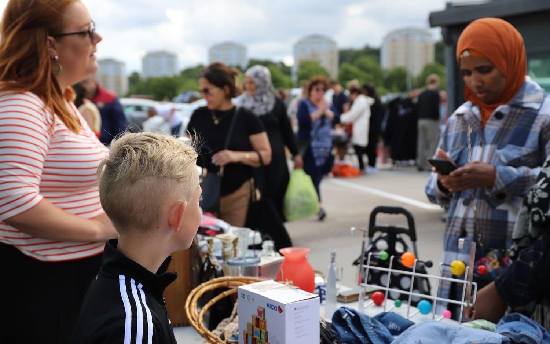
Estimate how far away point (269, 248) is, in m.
2.428
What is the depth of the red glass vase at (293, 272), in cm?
211.5
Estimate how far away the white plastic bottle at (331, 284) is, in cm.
212.5
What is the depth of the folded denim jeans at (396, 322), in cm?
188.5
